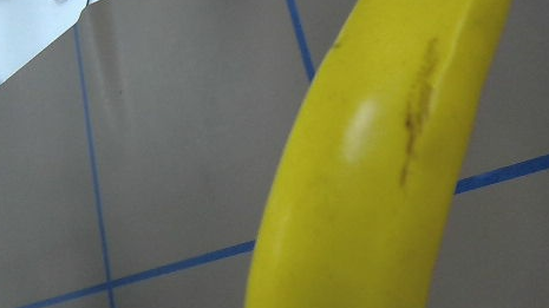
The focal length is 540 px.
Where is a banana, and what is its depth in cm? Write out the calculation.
Location: (365, 178)
Endpoints: (296, 119), (461, 164)
Size in the image = √((461 − 296)² + (164 − 119)²) = 171 px
Real size ≈ 4.0 cm
Depth = focal length × real size / size in the image = 540 × 4.0 / 171 = 12.6 cm
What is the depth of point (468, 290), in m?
0.428
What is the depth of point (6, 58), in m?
1.287
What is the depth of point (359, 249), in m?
0.112
